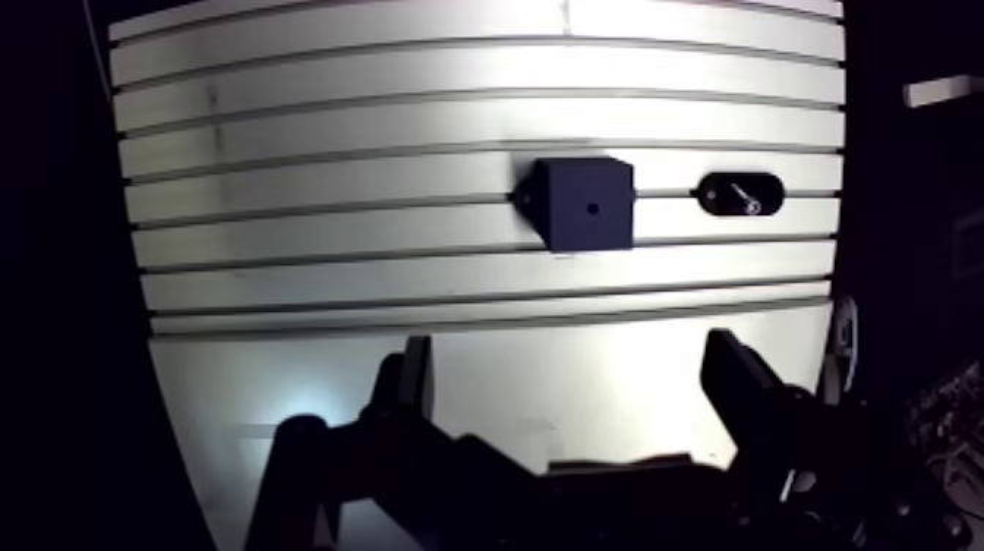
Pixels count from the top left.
- How wide should I open the fingers to get around the dark cube-shaped block? Give it in inches.
- 3.1 in.
- From the camera, how far is the dark cube-shaped block? Give it in inches.
- 18.3 in.
